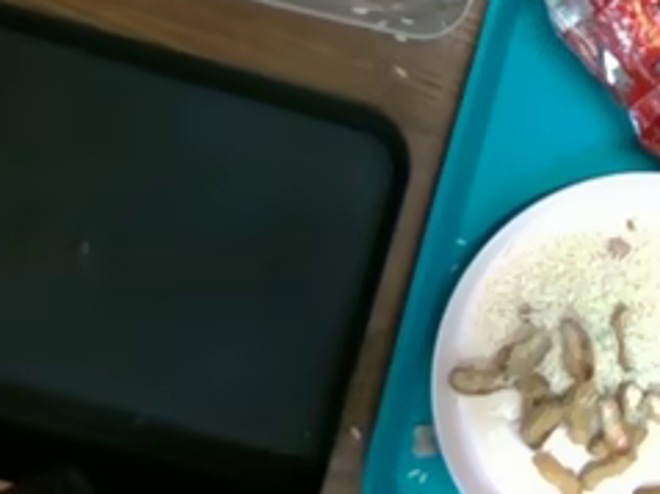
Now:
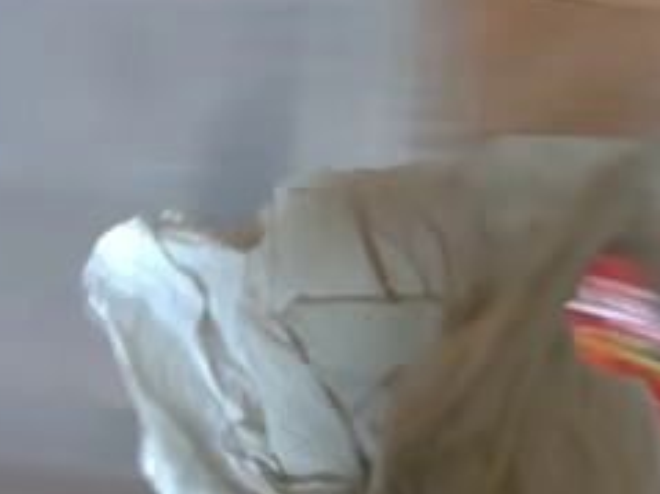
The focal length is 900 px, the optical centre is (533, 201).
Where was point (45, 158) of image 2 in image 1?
out of view
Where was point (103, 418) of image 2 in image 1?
out of view
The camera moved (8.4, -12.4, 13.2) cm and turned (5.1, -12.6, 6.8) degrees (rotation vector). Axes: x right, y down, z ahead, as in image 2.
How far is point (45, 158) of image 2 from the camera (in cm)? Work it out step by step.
Match in image 1: out of view, so can't triangulate
Depth by eye ≈ 30.3 cm
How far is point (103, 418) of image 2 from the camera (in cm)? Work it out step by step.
Match in image 1: out of view, so can't triangulate
Depth by eye ≈ 29.2 cm
